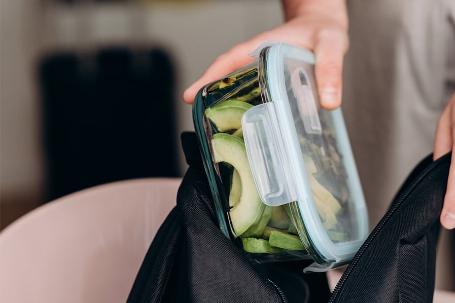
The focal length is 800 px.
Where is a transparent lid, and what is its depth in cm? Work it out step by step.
Position in the image: (305, 156)
Opposite edges: (267, 44), (342, 262)
Span in the image = √((342 - 267)² + (262 - 44)²) = 231 px
Actual span ≈ 16.3 cm
Depth = focal length · actual span / span in the image = 800 · 16.3 / 231 = 56.5 cm
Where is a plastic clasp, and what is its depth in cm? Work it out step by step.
Position in the image: (268, 154)
Opposite edges: (256, 105), (279, 205)
Span in the image = √((279 - 256)² + (205 - 105)²) = 103 px
Actual span ≈ 6.8 cm
Depth = focal length · actual span / span in the image = 800 · 6.8 / 103 = 52.8 cm
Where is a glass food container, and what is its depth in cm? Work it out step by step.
Position in the image: (280, 161)
Opposite edges: (245, 66), (322, 269)
Span in the image = √((322 - 245)² + (269 - 66)²) = 217 px
Actual span ≈ 15.0 cm
Depth = focal length · actual span / span in the image = 800 · 15.0 / 217 = 55.3 cm
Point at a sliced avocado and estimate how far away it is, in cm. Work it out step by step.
Position in the image: (247, 184)
Opposite edges: (225, 134), (251, 226)
Span in the image = √((251 - 225)² + (226 - 134)²) = 96 px
Actual span ≈ 6.5 cm
Depth = focal length · actual span / span in the image = 800 · 6.5 / 96 = 54.2 cm
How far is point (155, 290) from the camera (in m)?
0.564
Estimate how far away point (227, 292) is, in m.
0.545
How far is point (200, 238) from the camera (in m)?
0.545
